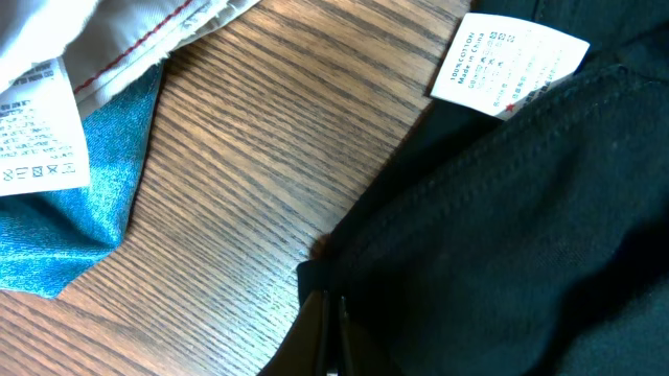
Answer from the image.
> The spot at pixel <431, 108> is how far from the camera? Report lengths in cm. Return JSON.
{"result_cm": 10.9}
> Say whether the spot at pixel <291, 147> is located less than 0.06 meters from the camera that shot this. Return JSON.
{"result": false}
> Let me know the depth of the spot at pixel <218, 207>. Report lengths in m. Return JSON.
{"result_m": 0.129}
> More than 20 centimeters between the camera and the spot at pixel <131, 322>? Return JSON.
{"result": false}
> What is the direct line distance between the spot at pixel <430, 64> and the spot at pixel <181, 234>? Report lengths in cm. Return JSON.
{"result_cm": 11.1}
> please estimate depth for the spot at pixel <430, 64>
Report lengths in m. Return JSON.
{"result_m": 0.107}
